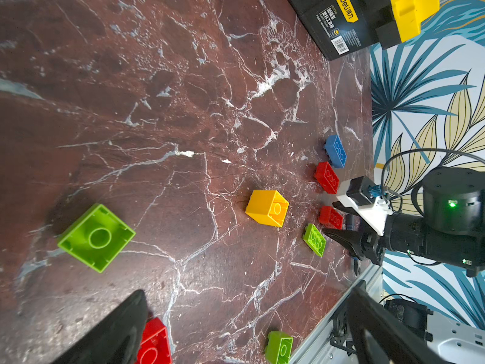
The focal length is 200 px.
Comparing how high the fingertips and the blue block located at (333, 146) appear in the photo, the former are lower.
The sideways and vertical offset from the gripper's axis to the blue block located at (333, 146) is 0.175 m to the right and 0.039 m down.
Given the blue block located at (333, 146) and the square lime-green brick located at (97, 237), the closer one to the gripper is the square lime-green brick.
